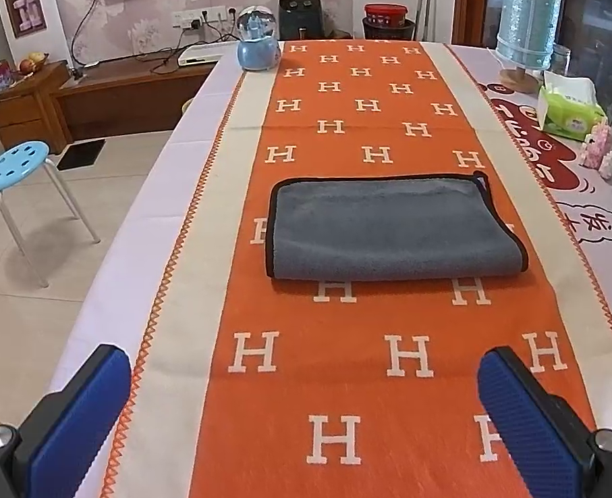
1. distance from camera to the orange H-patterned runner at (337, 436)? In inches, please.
13.1 inches
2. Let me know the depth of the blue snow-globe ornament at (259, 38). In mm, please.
860 millimeters
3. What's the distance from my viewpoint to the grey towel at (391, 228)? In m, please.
0.487 meters
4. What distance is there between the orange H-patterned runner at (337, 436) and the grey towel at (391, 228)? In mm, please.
253 millimeters
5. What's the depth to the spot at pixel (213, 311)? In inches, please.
17.0 inches
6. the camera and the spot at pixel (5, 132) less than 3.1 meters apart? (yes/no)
yes
